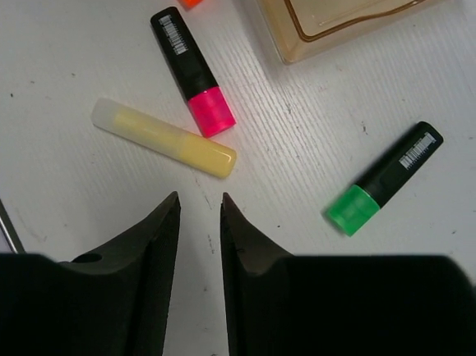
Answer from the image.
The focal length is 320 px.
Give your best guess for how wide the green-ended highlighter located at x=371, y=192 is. Width-wise, the green-ended highlighter located at x=371, y=192 comes in at 2.5 centimetres.
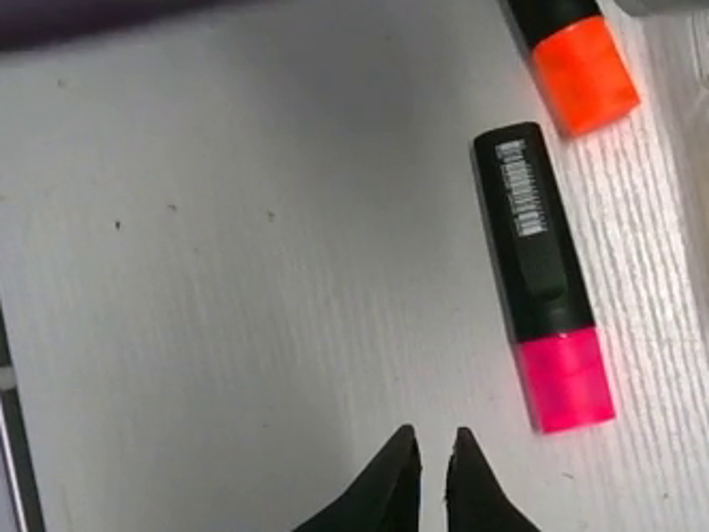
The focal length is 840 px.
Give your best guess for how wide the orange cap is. Width-wise, the orange cap comes in at 2.7 centimetres.
